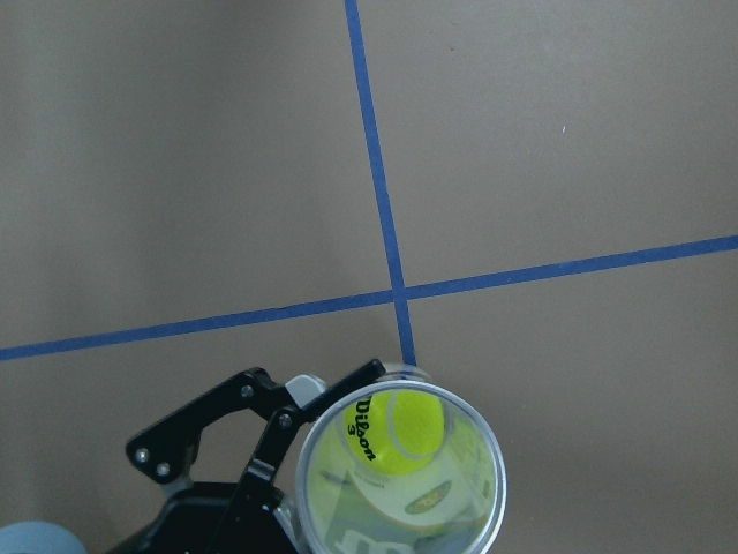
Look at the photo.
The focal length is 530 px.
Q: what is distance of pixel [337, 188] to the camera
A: 42.8 cm
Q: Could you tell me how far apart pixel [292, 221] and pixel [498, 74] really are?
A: 20.0 cm
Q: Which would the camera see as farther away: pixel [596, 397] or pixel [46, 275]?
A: Pixel [46, 275]
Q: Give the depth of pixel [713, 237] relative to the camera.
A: 39.1 cm
